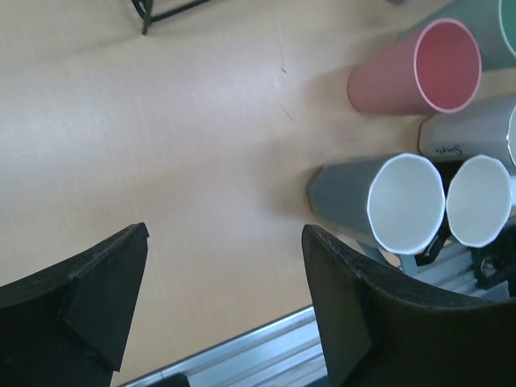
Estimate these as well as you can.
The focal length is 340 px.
1. Say right or left: where is the pink cup near (429, 73) relative to the gripper jaws in the photo?
Right.
2. To avoid the green cup near (485, 8), does the gripper go right or left?
Left.
3. Does pushing the gripper 30 cm ahead make its fingertips undershoot the green cup near (485, 8)?
No.
